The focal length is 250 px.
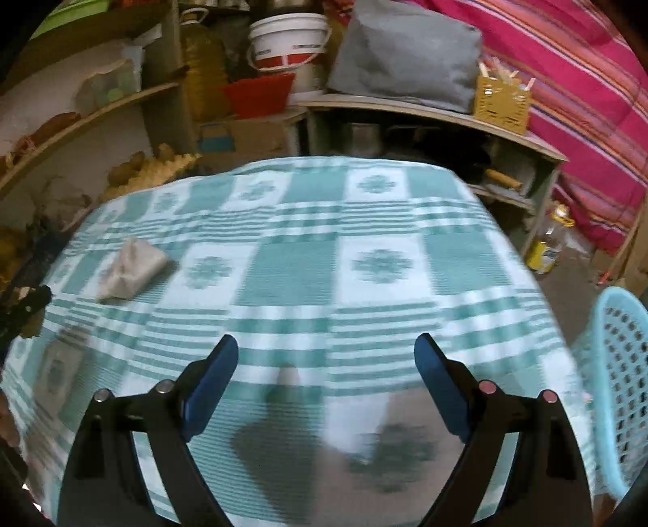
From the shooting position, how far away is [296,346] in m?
0.159

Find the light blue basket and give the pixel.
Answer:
[624, 389]

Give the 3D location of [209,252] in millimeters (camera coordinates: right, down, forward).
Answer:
(-118, -14, 235)

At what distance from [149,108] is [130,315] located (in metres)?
0.841

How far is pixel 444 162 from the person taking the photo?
64.8 cm

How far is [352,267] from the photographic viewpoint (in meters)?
0.209

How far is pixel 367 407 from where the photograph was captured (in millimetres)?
127

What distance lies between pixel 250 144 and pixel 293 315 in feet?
1.945

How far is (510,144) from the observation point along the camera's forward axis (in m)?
0.544

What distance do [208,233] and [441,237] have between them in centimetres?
25.1

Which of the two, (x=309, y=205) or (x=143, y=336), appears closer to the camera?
(x=143, y=336)

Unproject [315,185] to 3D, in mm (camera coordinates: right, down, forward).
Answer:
(-13, -106, 319)

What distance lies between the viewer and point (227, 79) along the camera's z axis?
0.694 m

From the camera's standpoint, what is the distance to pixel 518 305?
162 mm

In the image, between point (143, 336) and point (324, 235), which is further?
point (324, 235)

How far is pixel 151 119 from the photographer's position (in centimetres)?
61.0

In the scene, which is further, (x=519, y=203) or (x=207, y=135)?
(x=207, y=135)

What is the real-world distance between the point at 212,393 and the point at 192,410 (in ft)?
0.060
